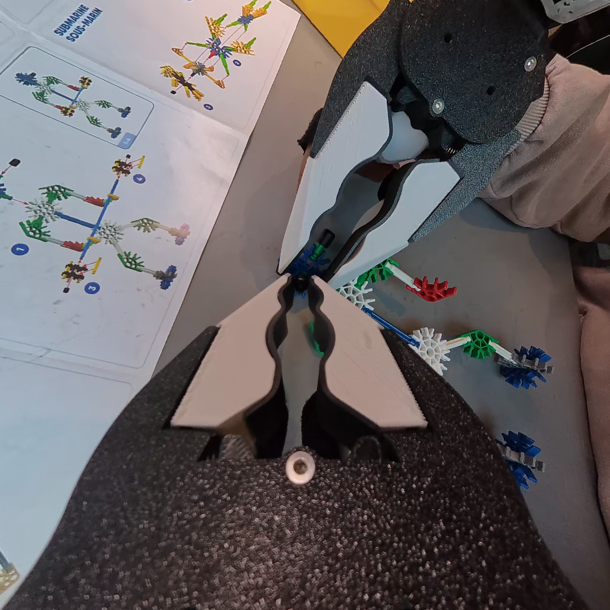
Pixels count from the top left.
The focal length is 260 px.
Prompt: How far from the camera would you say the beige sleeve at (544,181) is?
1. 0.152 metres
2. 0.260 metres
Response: 2. 0.260 metres

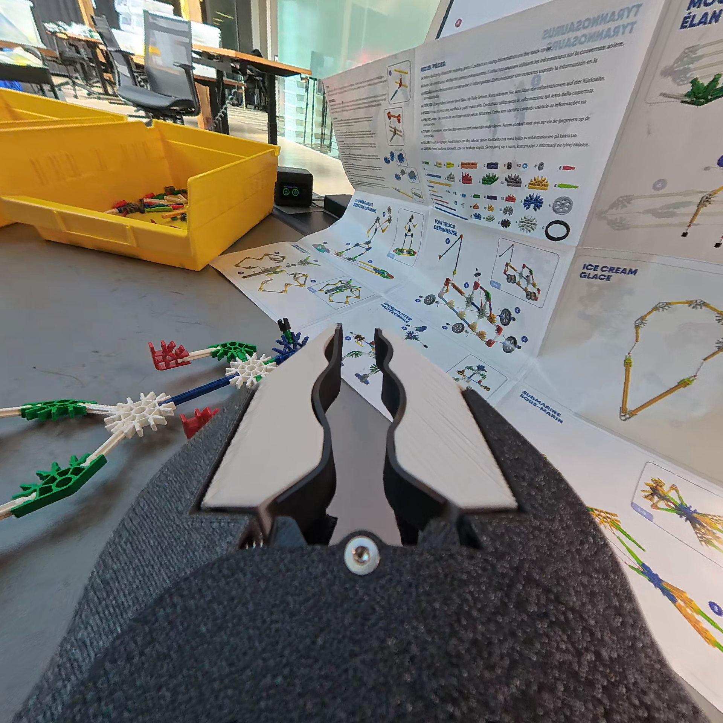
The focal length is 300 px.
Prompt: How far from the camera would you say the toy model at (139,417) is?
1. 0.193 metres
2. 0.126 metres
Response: 1. 0.193 metres

